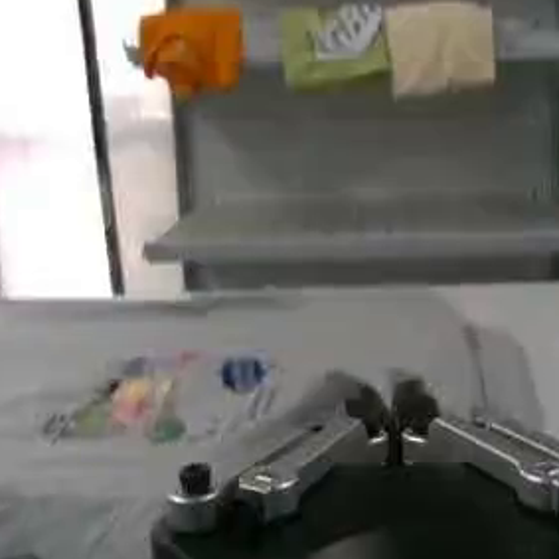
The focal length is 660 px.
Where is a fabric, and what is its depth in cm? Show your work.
Pixel: (441, 46)
Opposite edges: (390, 53), (494, 41)
Size in pixels = sqrt((494 - 390)**2 + (53 - 41)**2) = 105 px
Physical size ~ 18.8 cm
Depth = focal length * physical size / size in pixels = 660 * 18.8 / 105 = 118.2 cm
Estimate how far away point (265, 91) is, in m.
1.547
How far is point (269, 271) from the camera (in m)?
1.620
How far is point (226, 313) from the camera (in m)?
0.648
